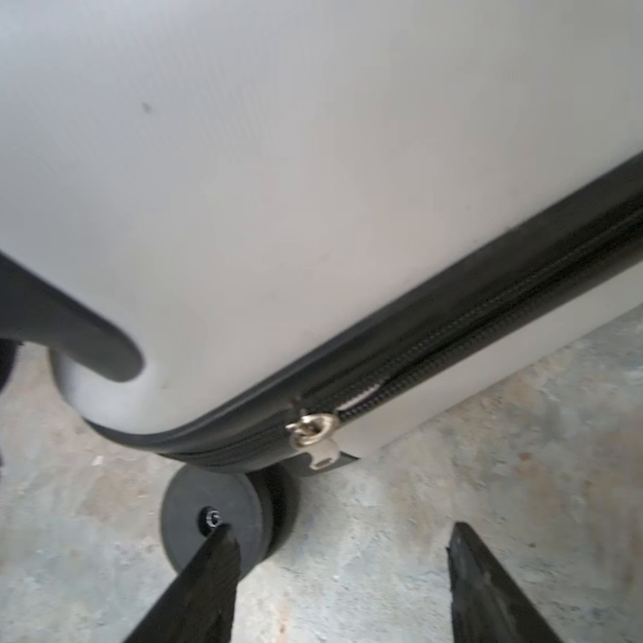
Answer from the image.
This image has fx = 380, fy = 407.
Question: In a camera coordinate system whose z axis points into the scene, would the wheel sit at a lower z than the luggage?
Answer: No

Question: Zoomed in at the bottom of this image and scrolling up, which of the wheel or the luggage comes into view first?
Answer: The wheel

